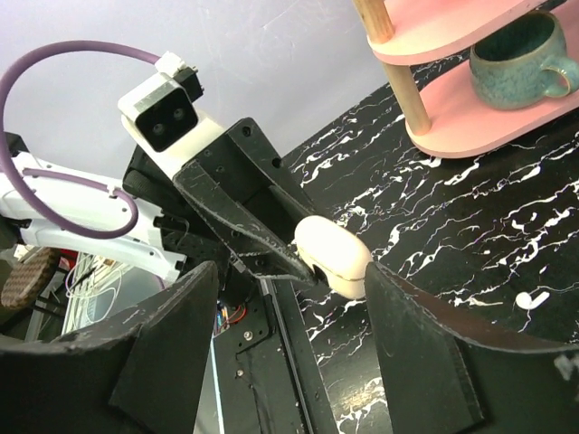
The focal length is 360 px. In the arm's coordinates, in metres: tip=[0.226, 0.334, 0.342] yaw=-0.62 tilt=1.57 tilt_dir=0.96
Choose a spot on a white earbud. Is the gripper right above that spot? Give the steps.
White earbud: at (523, 300)
Spot straight below the gripper: (452, 411)
Offset right in the image ~ 0.102 m
Offset up in the image ~ 0.096 m
Image right, in the arm's axes = (cos(yaw), sin(yaw)) = (cos(-0.62), sin(-0.62)) = (0.814, -0.581)
Image up, in the arm's axes = (-sin(yaw), cos(yaw)) = (0.581, 0.814)
Move = offset right * image right + offset up * image up = 0.102 * (0.814, -0.581) + 0.096 * (0.581, 0.814) = (0.139, 0.019) m
Target = tip + move = (0.226, 0.334) + (0.139, 0.019) = (0.365, 0.353) m
Distance to move = sqrt(0.139**2 + 0.019**2) = 0.140 m
Lined up (within 0.02 m)? 0.140 >= 0.02, so no
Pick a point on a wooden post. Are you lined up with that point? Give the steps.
Wooden post: at (411, 110)
Spot straight below the gripper: (452, 411)
Offset right in the image ~ 0.064 m (as if seen from straight overhead; perspective puts the point's pixel left of the landing spot)
Offset up in the image ~ 0.363 m
Image right, in the arm's axes = (cos(yaw), sin(yaw)) = (cos(-0.62), sin(-0.62)) = (0.814, -0.581)
Image up, in the arm's axes = (-sin(yaw), cos(yaw)) = (0.581, 0.814)
Move = offset right * image right + offset up * image up = 0.064 * (0.814, -0.581) + 0.363 * (0.581, 0.814) = (0.263, 0.258) m
Target = tip + move = (0.226, 0.334) + (0.263, 0.258) = (0.489, 0.592) m
Distance to move = sqrt(0.263**2 + 0.258**2) = 0.368 m
Lined up (within 0.02 m)? 0.368 >= 0.02, so no
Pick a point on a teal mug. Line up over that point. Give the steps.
Teal mug: at (521, 65)
Spot straight below the gripper: (452, 411)
Offset right in the image ~ 0.194 m
Offset up in the image ~ 0.322 m
Image right, in the arm's axes = (cos(yaw), sin(yaw)) = (cos(-0.62), sin(-0.62)) = (0.814, -0.581)
Image up, in the arm's axes = (-sin(yaw), cos(yaw)) = (0.581, 0.814)
Move = offset right * image right + offset up * image up = 0.194 * (0.814, -0.581) + 0.322 * (0.581, 0.814) = (0.345, 0.149) m
Target = tip + move = (0.226, 0.334) + (0.345, 0.149) = (0.571, 0.483) m
Distance to move = sqrt(0.345**2 + 0.149**2) = 0.376 m
Lined up before the move (within 0.02 m)? 0.376 >= 0.02, so no
